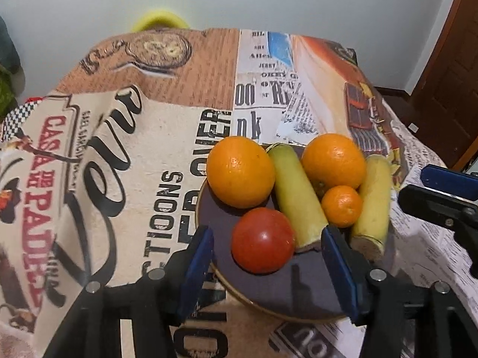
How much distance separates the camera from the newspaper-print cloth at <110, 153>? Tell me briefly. About 205 millimeters from the camera.
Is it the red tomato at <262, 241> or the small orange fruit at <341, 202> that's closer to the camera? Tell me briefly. That's the red tomato.
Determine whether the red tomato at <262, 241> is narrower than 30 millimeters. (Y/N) N
